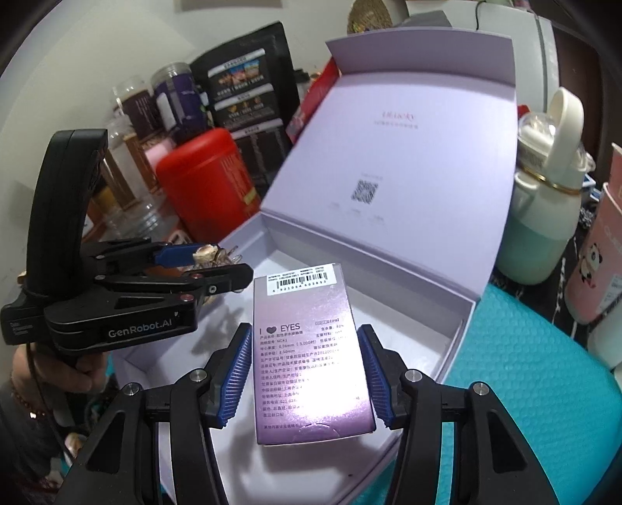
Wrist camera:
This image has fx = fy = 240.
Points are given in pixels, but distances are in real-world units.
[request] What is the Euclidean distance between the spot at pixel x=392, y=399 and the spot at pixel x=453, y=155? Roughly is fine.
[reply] roughly 7 inches
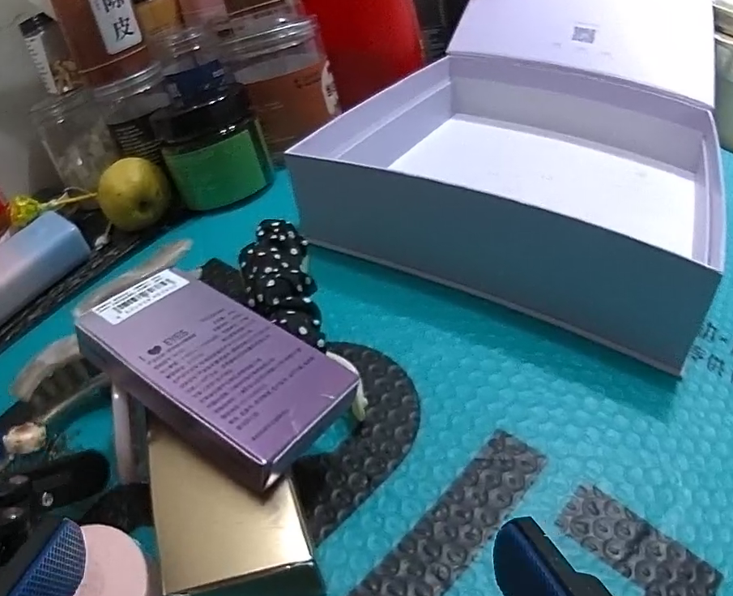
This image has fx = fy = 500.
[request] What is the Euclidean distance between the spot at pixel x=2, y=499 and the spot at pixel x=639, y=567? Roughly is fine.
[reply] roughly 8 inches
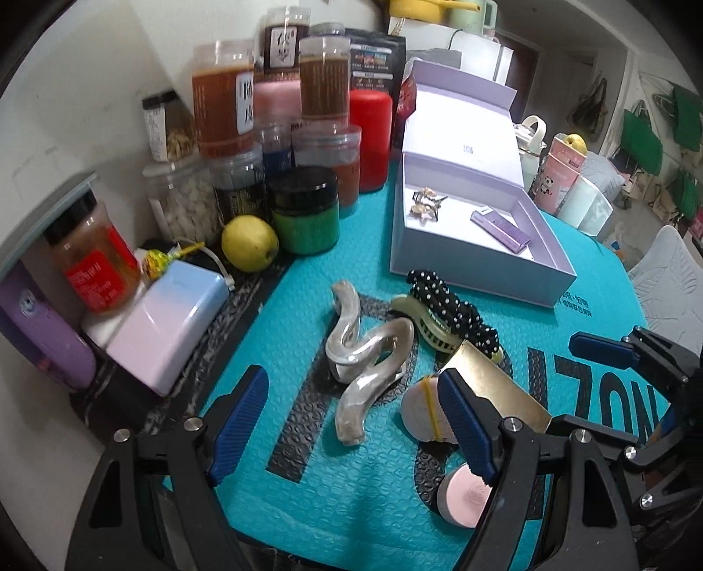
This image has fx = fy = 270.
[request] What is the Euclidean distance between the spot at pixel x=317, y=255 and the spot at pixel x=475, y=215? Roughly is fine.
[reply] roughly 10 inches
